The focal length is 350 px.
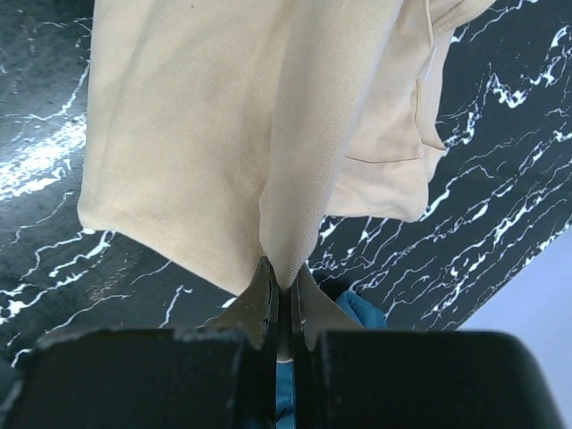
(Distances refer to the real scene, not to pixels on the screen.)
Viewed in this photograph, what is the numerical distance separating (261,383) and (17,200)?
22.6 cm

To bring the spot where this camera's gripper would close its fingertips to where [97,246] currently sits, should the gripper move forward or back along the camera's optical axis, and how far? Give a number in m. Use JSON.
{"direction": "forward", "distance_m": 0.089}

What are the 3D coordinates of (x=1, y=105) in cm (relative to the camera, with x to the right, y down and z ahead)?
(-15.9, -6.2, 19.1)

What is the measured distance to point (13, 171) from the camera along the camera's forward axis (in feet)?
0.668

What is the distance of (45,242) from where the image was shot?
0.223 metres

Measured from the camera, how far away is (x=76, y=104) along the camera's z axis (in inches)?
8.07

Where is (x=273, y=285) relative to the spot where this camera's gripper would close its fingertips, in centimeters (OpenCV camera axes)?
(-0.3, 0.1, -4.2)

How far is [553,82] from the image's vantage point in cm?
38.1

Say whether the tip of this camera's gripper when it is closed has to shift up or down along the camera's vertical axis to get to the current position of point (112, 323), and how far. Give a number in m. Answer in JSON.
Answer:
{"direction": "down", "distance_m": 0.060}

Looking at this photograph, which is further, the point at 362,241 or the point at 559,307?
the point at 559,307

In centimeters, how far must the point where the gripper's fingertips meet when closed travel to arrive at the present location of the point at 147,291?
16.1

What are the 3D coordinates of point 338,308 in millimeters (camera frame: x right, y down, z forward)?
(13, 23, 90)

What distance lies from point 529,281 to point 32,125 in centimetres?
61.1

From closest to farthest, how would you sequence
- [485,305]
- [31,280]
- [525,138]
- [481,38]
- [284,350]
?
[284,350]
[31,280]
[481,38]
[525,138]
[485,305]

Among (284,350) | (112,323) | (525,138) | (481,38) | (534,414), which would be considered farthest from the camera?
(525,138)

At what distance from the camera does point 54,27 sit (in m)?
0.189

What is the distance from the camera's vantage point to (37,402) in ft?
0.098

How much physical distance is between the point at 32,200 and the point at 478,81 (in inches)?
15.00

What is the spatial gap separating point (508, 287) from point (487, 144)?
23.8 cm

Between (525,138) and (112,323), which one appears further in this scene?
(525,138)

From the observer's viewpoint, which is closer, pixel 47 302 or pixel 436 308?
pixel 47 302

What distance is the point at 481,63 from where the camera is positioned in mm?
328

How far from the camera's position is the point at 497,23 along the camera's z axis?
0.320 meters

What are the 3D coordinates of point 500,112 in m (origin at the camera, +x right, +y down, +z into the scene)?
(0.221, -0.111, 0.362)

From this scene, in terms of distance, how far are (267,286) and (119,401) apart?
0.076m

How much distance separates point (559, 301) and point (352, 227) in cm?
37.6

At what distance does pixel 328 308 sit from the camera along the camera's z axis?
89 millimetres
